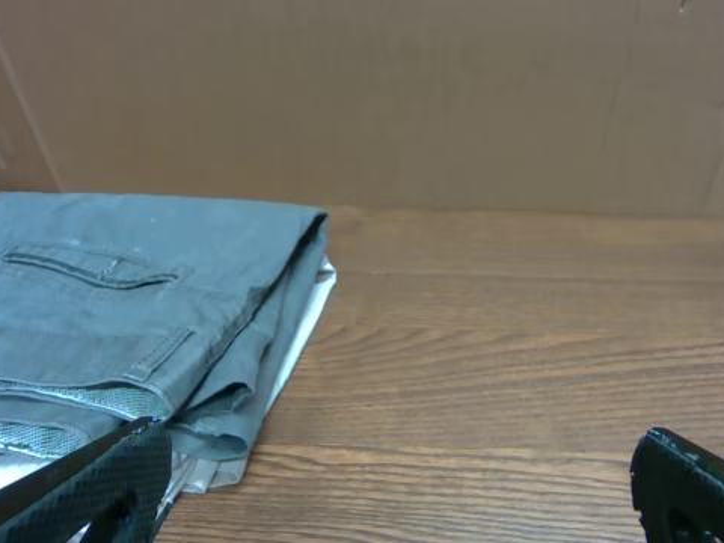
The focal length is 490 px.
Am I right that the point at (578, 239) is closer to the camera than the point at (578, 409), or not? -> No.
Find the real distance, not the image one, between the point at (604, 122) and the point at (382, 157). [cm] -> 25.8 cm.
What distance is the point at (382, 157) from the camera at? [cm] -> 58.4 cm.
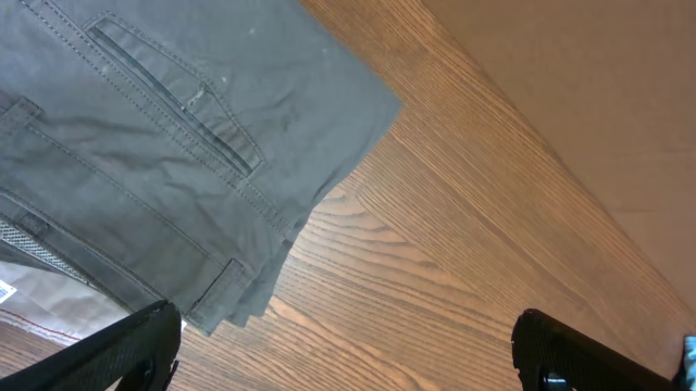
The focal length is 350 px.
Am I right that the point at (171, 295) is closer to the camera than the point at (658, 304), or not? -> Yes.
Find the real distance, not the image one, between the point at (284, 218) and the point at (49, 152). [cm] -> 14.6 cm.
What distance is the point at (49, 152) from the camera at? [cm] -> 20.3 cm.
